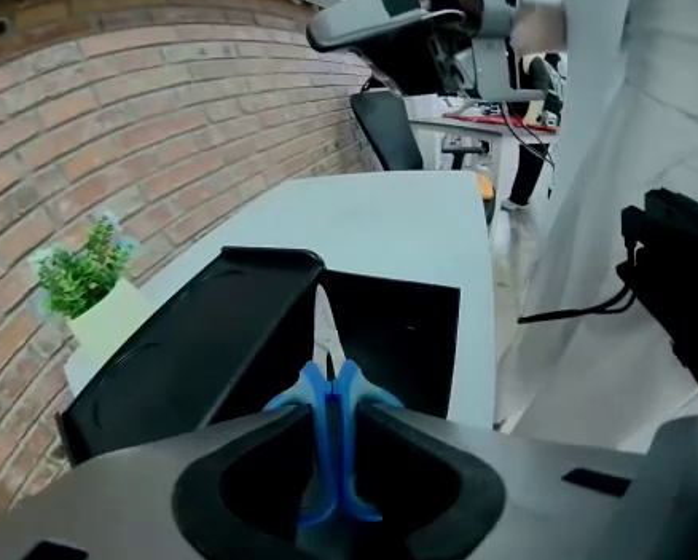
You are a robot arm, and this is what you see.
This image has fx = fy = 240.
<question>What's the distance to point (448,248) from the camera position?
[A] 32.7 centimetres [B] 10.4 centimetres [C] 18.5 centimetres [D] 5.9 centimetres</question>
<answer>[A] 32.7 centimetres</answer>
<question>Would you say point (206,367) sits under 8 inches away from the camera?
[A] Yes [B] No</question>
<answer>[A] Yes</answer>
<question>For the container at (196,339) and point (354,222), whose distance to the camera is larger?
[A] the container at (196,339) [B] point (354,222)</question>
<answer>[B] point (354,222)</answer>
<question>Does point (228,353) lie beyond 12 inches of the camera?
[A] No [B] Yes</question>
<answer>[A] No</answer>
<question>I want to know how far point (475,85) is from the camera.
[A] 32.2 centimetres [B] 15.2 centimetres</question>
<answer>[B] 15.2 centimetres</answer>
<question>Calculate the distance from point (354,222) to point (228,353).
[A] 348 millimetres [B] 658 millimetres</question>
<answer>[A] 348 millimetres</answer>
